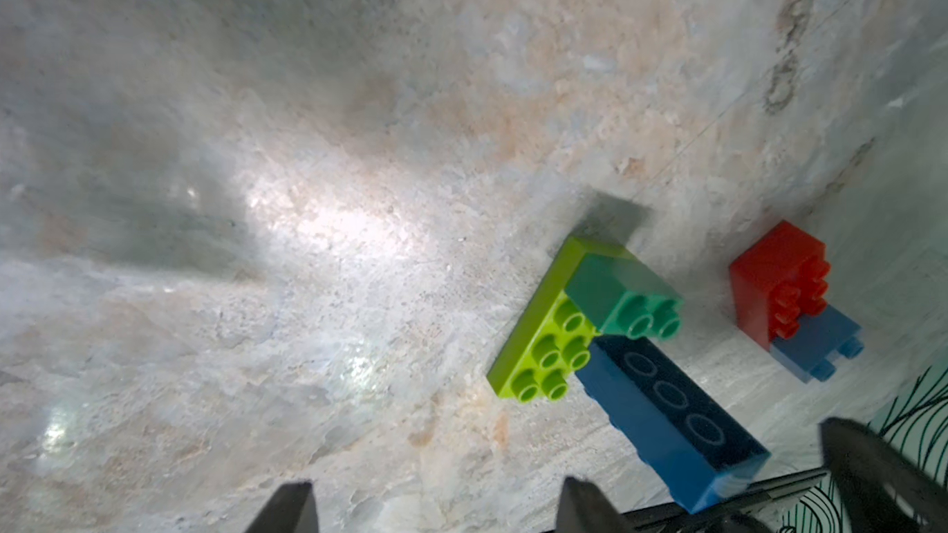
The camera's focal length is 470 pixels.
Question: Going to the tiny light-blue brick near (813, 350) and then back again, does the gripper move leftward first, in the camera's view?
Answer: No.

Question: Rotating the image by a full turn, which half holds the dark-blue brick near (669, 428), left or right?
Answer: Right.

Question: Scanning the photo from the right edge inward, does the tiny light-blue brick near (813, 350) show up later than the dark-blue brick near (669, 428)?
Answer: No.

